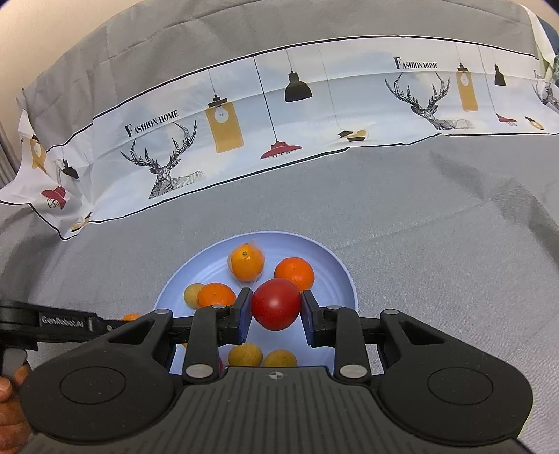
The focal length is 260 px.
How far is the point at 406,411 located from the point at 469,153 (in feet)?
1.548

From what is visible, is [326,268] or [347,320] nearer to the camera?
[347,320]

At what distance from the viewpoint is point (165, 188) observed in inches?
19.02

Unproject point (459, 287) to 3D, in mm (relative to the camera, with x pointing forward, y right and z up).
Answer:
(203, 174, -51)

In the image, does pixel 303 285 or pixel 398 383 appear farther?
pixel 303 285

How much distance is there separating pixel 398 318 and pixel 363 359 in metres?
0.030

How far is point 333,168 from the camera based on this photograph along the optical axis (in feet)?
1.294

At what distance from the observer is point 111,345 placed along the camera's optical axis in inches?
2.39

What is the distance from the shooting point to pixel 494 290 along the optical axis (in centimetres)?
18.6

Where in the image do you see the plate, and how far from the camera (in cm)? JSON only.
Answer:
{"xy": [342, 276], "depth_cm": 22.4}

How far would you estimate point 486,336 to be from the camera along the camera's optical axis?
15.8cm

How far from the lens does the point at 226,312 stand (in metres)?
0.103

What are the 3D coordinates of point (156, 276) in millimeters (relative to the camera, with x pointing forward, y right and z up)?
(311, -159, -54)

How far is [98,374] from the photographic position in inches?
1.81

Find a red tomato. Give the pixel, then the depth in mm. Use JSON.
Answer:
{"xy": [275, 308], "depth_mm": 128}

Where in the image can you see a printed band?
[314, 111]

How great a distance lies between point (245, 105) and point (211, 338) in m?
0.516

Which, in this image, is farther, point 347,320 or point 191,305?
point 191,305

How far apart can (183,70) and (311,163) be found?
340 mm

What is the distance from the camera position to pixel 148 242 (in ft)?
1.202
